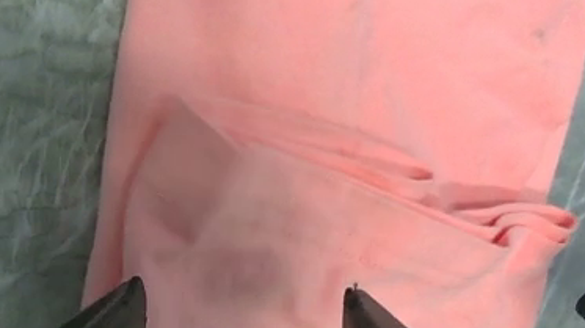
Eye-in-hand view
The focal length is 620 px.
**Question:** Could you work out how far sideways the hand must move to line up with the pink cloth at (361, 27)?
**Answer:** Looks like 1.4 inches right.

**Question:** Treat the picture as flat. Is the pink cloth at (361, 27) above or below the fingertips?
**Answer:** In the picture, the pink cloth at (361, 27) is above the fingertips.

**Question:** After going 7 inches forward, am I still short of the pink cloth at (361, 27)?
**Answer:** Nope

